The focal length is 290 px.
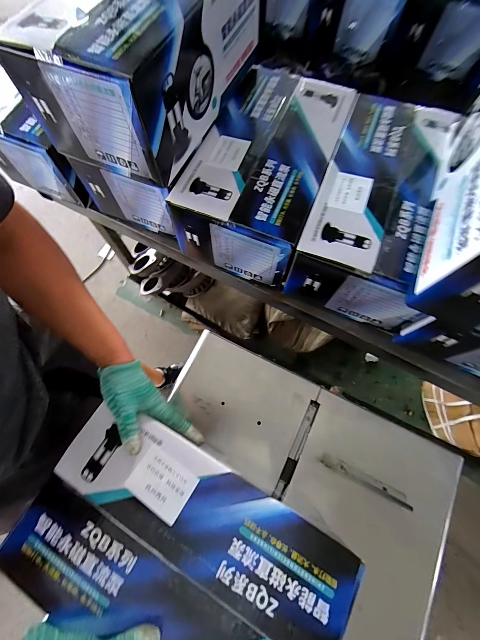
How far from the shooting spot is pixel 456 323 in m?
0.426

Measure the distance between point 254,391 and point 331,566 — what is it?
11.56 inches

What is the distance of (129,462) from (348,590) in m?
0.305

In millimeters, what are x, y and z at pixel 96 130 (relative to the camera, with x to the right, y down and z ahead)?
(-210, -278, 406)

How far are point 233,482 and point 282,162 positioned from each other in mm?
520

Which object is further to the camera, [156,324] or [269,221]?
[156,324]

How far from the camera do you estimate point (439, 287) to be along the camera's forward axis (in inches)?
14.63

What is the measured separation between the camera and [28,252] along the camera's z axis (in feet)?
1.138

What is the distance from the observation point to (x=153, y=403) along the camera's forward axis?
42.4 centimetres

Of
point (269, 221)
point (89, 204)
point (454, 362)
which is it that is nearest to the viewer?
point (269, 221)

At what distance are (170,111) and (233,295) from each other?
97.7 centimetres

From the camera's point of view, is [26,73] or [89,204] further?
[89,204]

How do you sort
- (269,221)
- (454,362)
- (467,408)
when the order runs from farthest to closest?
(467,408)
(454,362)
(269,221)

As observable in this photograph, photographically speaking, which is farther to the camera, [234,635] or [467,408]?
[467,408]

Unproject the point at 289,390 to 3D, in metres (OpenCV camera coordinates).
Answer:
(0.101, 0.141, 0.611)

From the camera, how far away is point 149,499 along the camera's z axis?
0.382m

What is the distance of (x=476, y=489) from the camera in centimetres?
119.6

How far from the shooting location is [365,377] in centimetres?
136.8

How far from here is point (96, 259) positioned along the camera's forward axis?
1.509 metres

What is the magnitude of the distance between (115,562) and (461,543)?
1.312m

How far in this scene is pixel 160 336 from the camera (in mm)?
1403

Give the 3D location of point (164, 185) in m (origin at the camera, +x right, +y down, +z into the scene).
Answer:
(-0.125, -0.223, 0.470)

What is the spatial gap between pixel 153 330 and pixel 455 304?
1242mm
